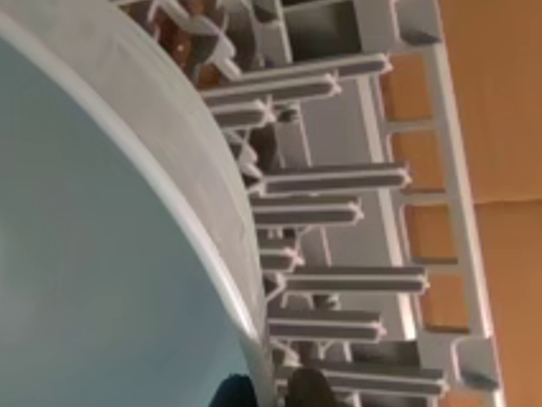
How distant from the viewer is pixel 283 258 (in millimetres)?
417

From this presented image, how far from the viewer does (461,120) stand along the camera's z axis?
583mm

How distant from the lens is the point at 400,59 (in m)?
0.432

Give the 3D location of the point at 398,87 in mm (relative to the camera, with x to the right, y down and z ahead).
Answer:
(67, -61, 433)

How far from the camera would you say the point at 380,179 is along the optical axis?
421mm

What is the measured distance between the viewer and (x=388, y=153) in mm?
441

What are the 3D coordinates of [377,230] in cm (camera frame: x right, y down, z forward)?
(5.6, 1.3, 44.0)

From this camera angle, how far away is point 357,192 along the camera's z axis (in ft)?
1.413

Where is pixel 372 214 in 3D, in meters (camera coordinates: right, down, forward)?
(0.053, 0.005, 0.439)

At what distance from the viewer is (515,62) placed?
0.551 meters

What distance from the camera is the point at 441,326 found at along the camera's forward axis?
46.9cm

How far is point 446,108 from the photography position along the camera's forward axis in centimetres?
43.0

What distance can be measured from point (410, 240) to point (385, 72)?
0.321ft
